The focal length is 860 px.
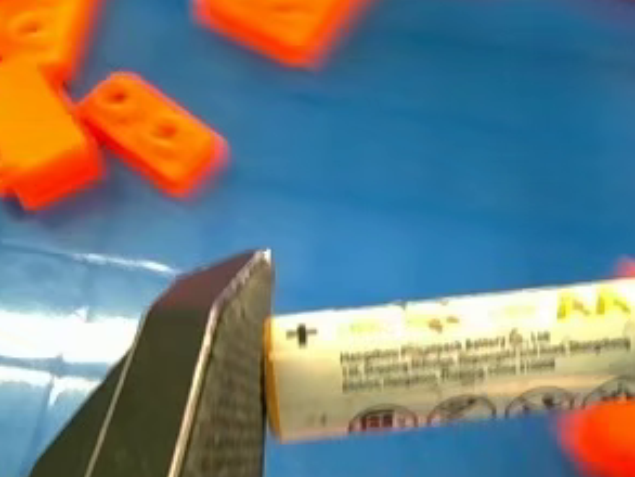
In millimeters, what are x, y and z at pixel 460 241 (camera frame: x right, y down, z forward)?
(32, 1, 193)

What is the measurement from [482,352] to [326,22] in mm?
143

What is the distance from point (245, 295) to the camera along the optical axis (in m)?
0.090

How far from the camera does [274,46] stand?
0.703 feet

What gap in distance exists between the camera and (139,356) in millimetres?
74

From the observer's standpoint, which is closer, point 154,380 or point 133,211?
point 154,380

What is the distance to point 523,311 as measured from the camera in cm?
9.6

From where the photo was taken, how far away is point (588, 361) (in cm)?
9.4

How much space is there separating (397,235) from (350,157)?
2.3 centimetres

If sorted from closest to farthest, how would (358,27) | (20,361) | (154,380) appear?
(154,380), (20,361), (358,27)

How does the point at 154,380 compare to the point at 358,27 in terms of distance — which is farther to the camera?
the point at 358,27

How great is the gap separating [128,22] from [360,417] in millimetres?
152

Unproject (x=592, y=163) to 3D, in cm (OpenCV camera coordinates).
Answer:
(6.7, -1.8, 20.6)

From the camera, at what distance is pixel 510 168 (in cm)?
20.4

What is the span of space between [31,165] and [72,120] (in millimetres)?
14

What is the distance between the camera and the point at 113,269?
0.185m

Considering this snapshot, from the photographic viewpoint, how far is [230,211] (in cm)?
19.3

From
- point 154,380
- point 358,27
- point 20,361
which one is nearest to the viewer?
point 154,380

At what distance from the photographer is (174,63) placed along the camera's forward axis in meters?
0.212

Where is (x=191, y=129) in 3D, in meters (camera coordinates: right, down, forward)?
(-0.029, -0.025, 0.198)

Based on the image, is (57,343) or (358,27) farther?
(358,27)

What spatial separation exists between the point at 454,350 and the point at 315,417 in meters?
0.017
